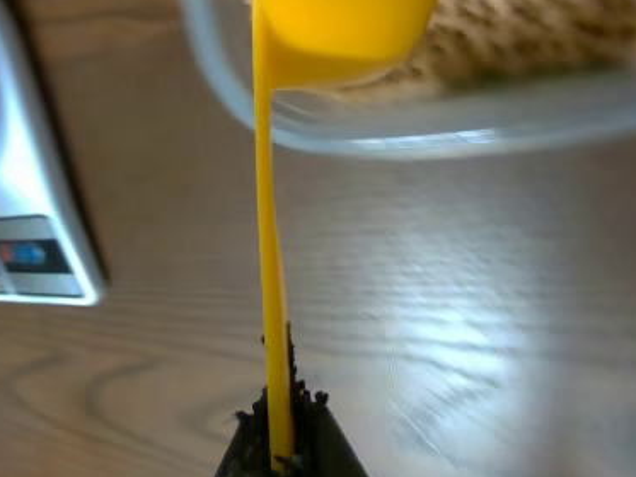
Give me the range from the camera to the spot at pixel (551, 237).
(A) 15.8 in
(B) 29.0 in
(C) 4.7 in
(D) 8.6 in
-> D
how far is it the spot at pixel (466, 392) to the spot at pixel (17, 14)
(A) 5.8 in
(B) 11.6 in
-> B
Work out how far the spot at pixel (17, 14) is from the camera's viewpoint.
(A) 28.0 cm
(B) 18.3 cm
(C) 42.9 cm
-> A
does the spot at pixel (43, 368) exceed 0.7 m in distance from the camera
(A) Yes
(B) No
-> B
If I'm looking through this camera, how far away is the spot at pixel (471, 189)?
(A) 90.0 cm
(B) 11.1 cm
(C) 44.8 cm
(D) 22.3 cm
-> D
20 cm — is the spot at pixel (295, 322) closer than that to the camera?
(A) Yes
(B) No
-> B
